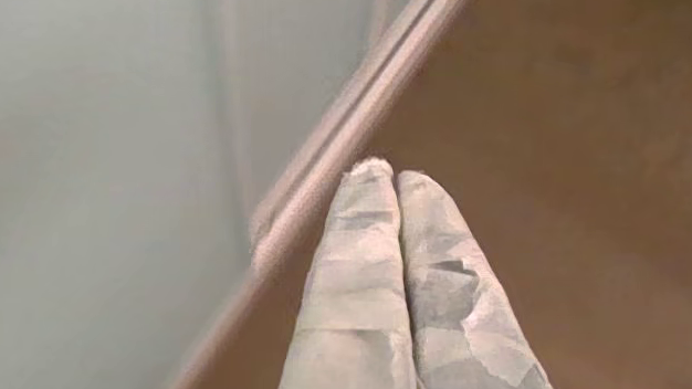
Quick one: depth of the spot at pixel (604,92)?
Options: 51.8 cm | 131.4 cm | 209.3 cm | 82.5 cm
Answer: 131.4 cm
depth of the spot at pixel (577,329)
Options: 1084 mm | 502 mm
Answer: 1084 mm
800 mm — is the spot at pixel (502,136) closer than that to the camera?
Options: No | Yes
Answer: No
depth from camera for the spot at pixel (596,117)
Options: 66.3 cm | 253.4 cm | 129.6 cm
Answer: 129.6 cm
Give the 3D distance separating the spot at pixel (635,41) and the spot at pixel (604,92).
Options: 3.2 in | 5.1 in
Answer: 5.1 in
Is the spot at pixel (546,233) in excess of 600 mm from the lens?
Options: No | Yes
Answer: Yes
